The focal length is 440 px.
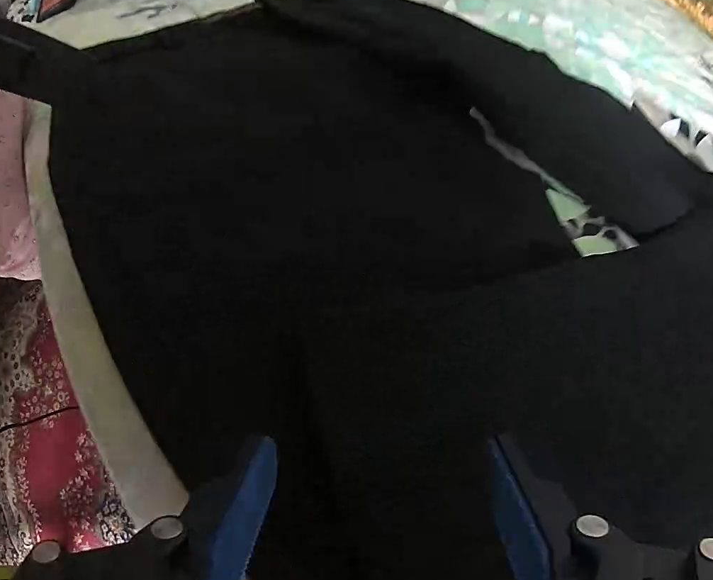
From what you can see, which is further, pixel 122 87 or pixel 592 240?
pixel 122 87

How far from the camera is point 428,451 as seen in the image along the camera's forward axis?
0.138 metres

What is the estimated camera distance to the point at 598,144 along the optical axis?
262 mm

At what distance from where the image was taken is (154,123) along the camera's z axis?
0.245 m

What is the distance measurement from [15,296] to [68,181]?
2.275 ft

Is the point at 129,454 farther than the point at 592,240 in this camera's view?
No

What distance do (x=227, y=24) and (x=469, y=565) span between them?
0.429 m

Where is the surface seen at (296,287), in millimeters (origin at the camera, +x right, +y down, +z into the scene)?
(-25, -1, 183)

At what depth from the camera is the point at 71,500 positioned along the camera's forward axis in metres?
0.496

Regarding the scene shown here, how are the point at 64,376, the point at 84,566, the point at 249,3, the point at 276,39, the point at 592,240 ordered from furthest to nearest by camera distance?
the point at 64,376, the point at 249,3, the point at 276,39, the point at 592,240, the point at 84,566

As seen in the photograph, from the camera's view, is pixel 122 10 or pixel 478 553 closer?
pixel 478 553

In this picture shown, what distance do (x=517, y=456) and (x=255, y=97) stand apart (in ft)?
0.848

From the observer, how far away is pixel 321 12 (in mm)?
332

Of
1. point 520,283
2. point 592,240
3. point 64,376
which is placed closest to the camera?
point 520,283

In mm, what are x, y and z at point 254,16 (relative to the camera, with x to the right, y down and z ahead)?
(-98, -260, 346)

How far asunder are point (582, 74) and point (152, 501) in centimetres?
50.0

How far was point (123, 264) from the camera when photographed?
18.9 centimetres

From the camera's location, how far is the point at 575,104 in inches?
11.90

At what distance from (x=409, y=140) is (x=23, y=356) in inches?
30.12

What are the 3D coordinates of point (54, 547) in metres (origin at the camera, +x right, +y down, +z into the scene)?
(-0.058, 0.046, 0.056)

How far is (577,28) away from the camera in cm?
45.1

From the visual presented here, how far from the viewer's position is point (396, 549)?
0.121 meters

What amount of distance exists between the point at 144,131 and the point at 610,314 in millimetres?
281
